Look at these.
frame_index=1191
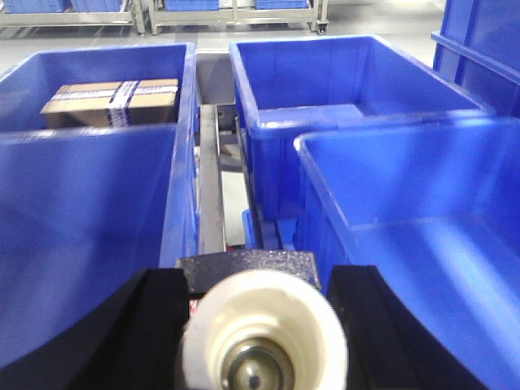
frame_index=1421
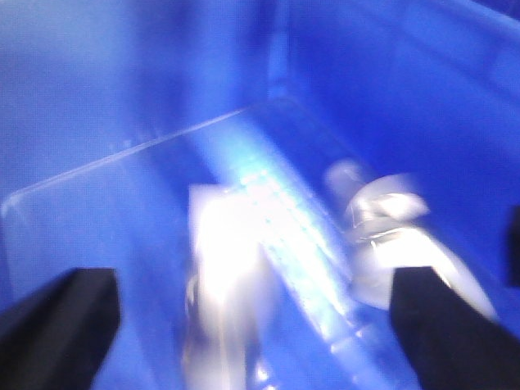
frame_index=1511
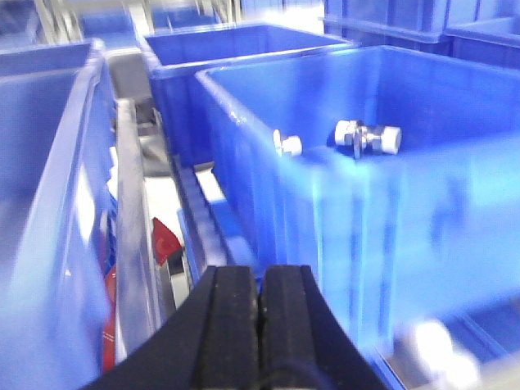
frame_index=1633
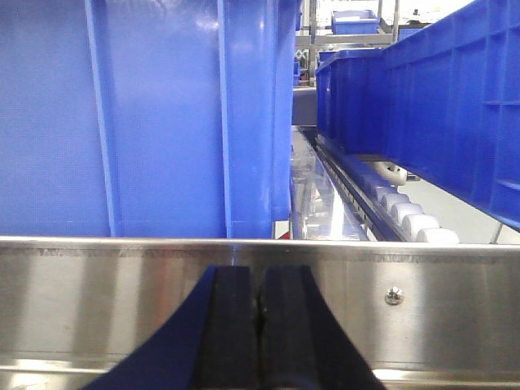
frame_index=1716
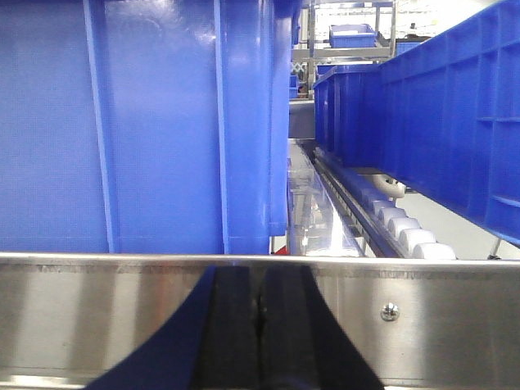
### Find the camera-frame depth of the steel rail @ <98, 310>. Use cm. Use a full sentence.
In this image, the depth of the steel rail @ <98, 310> is roughly 23.5 cm.

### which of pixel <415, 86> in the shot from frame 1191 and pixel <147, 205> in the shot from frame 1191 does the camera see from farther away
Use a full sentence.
Comparing pixel <147, 205> in the shot from frame 1191 and pixel <415, 86> in the shot from frame 1191, the more distant object is pixel <415, 86> in the shot from frame 1191.

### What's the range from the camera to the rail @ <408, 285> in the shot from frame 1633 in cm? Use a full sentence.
From where the picture was taken, the rail @ <408, 285> in the shot from frame 1633 is about 22.0 cm away.

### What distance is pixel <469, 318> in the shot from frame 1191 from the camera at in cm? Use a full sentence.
The picture puts pixel <469, 318> in the shot from frame 1191 at a depth of 47.6 cm.

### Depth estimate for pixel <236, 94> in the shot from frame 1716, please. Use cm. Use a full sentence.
The depth of pixel <236, 94> in the shot from frame 1716 is 22.6 cm.

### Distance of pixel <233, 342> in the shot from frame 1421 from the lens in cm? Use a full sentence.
Pixel <233, 342> in the shot from frame 1421 is at a depth of 25.6 cm.

